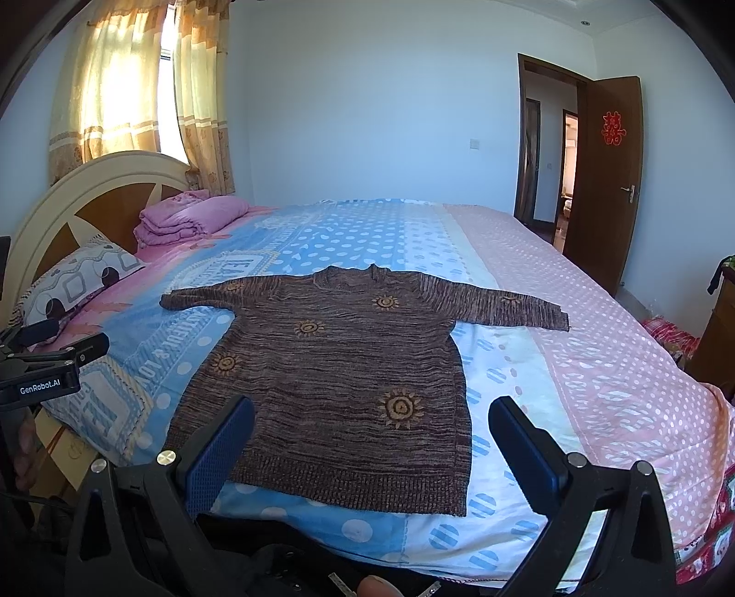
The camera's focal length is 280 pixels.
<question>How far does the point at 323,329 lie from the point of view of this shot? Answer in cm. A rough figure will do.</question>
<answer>~48 cm</answer>
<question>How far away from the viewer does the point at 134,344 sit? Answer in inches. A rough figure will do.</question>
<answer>~17 in</answer>
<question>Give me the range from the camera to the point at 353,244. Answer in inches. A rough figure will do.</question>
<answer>~34 in</answer>
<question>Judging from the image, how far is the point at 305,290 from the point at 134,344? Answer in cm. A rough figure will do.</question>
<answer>~40 cm</answer>
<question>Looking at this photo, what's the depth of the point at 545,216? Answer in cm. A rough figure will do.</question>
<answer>~357 cm</answer>
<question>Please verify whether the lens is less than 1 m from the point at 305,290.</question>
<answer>yes</answer>
